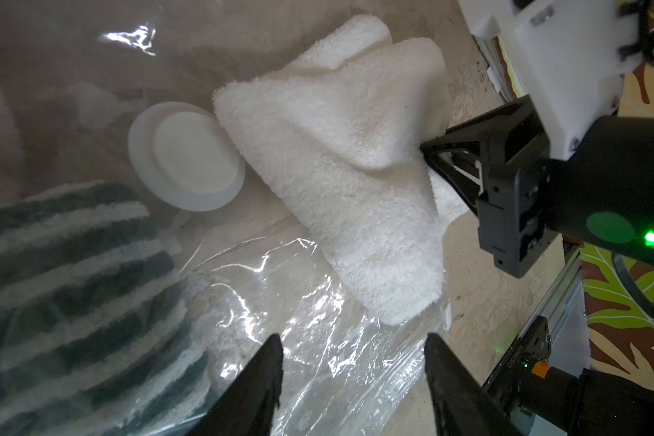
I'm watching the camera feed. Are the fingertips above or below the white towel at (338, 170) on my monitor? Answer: Below
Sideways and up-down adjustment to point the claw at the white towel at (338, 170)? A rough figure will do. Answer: Left 11mm; up 37mm
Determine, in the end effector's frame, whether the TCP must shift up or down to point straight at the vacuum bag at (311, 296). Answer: Down
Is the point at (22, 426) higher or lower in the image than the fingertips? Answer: Lower
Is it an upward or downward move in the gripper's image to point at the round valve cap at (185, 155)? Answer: Up
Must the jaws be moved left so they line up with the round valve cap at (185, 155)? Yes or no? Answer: Yes
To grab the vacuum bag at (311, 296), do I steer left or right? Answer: Left
